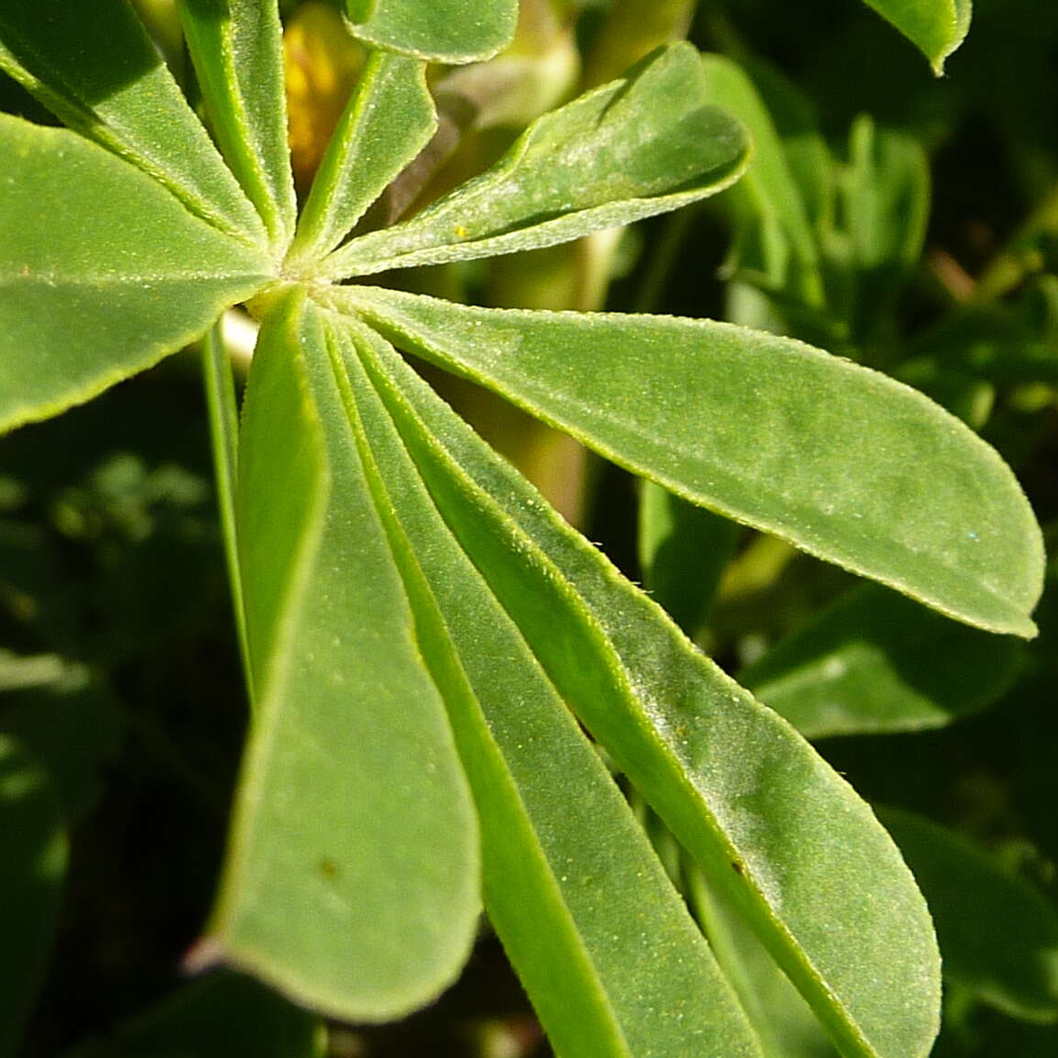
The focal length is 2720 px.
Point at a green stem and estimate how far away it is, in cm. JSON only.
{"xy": [227, 468], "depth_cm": 13.1}
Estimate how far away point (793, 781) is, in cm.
14.2
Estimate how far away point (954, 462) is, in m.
0.15
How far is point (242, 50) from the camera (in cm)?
14.7
